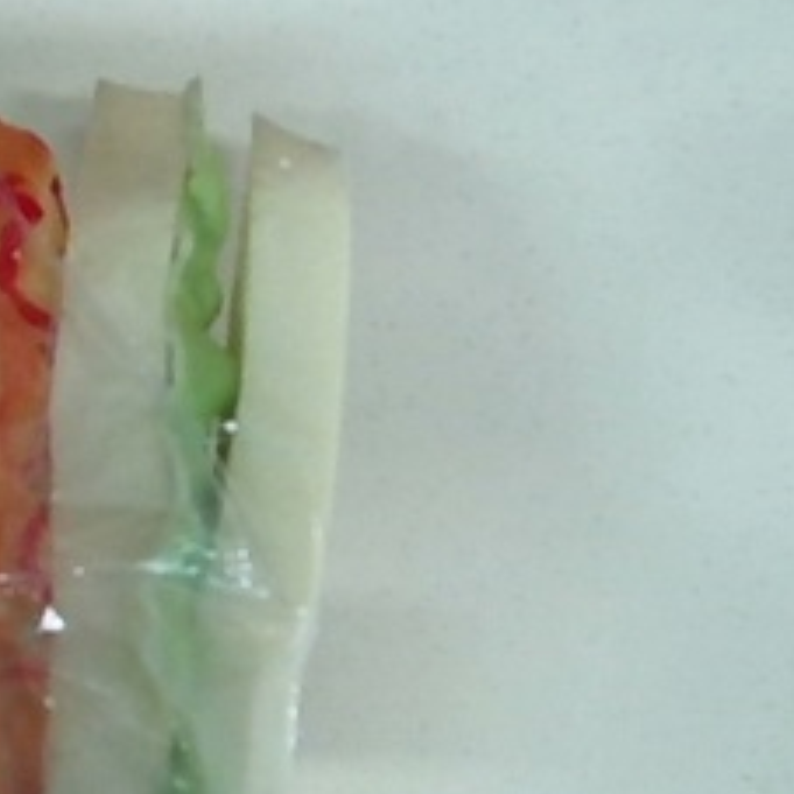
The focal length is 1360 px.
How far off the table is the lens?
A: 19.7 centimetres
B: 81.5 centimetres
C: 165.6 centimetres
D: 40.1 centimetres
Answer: A: 19.7 centimetres
